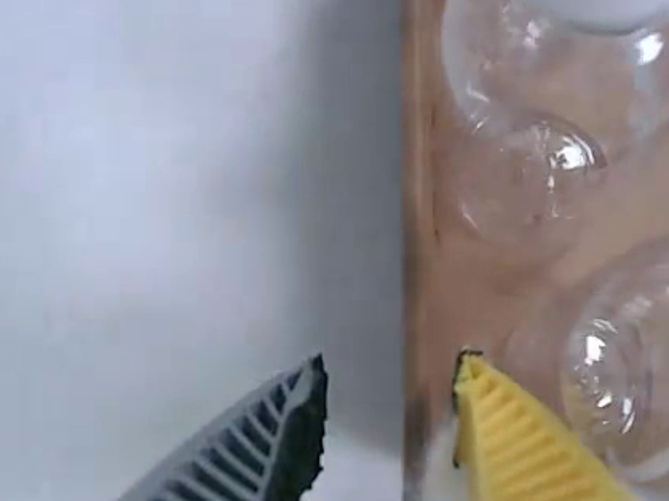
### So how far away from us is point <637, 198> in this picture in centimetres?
17.7 cm

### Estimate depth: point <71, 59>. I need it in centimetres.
21.5 cm

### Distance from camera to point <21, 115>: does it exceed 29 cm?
no

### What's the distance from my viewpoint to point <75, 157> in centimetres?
20.9 cm

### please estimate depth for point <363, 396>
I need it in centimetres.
18.4 cm

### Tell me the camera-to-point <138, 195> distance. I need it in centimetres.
20.4 cm

